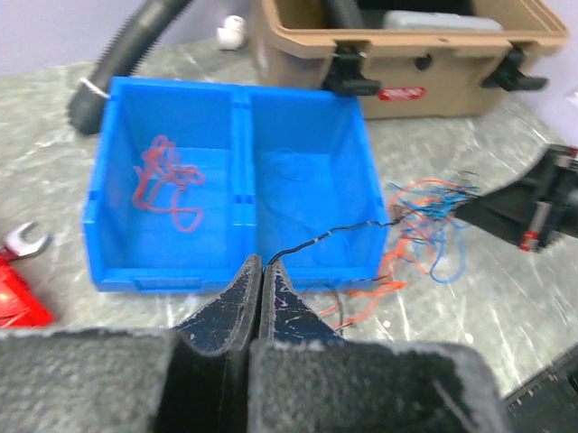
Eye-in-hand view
Prompt: What's the camera's distance to point (198, 332)? [centimetres]
Response: That's 7.7 cm.

Prompt: What's the camera's distance to point (117, 115)? [centimetres]
Response: That's 43.8 cm.

Prompt: What's the camera's distance to point (446, 69)? [centimetres]
Response: That's 57.1 cm.

Prompt: What's the camera's distance to point (465, 163)? [centimetres]
Response: That's 64.3 cm.

Prompt: What's the camera's distance to point (526, 294)? [centimetres]
Response: That's 53.0 cm.

